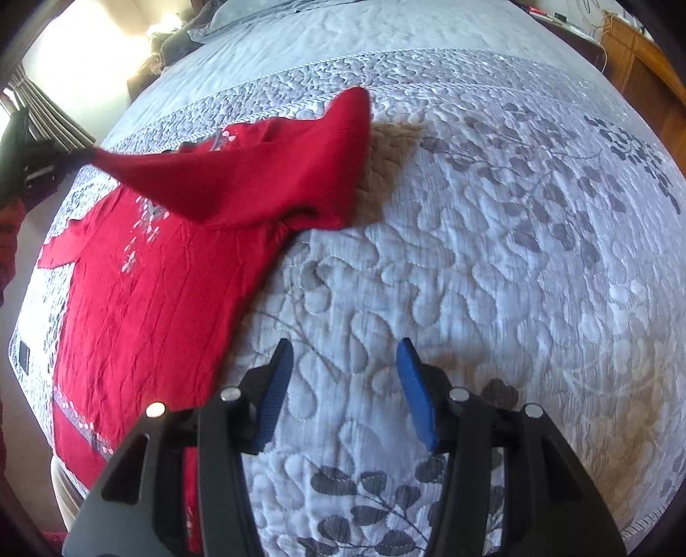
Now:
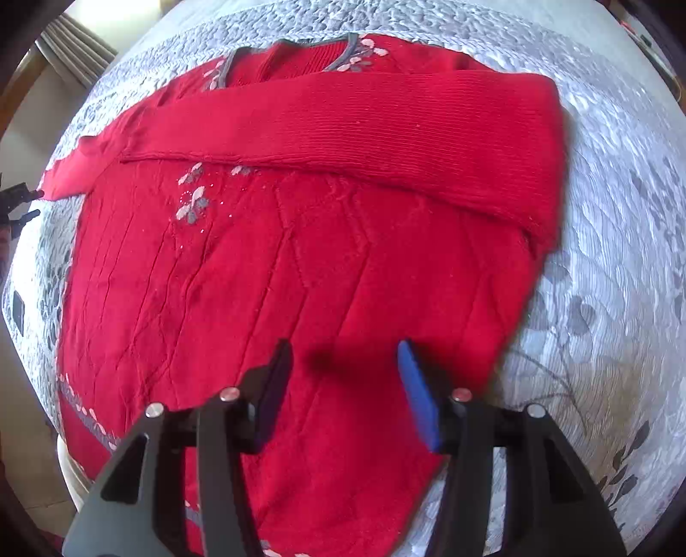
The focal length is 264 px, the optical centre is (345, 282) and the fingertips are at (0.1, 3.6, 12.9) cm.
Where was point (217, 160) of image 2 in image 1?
[142, 234]
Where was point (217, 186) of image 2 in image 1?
[140, 249]
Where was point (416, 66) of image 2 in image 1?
[247, 142]
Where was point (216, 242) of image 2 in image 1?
[136, 281]
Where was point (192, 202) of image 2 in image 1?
[129, 261]
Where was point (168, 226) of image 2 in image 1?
[117, 276]
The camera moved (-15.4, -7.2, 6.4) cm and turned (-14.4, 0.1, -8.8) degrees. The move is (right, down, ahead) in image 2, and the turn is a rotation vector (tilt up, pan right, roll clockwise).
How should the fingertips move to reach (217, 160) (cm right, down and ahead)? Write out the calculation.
Match in image 1: (142, 234)
Lens distortion: too large to triangulate
Depth ≈ 17.7 cm
Right of the camera ≈ -10.3 cm
Down from the camera ≈ -9.8 cm
Offset = (right, down, depth) - fingertips = (-10.3, -9.8, 17.7) - (0.1, 3.6, 12.9) = (-10.4, -13.4, 4.8) cm
Would closing now pinch that exact spot? no
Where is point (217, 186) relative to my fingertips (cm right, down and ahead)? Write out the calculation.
Match in image 1: (140, 249)
Lens distortion: too large to triangulate
Depth ≈ 17.6 cm
Right of the camera ≈ -9.9 cm
Down from the camera ≈ -7.4 cm
Offset = (right, down, depth) - fingertips = (-9.9, -7.4, 17.6) - (0.1, 3.6, 12.9) = (-10.0, -11.0, 4.7) cm
Would closing now pinch that exact spot? no
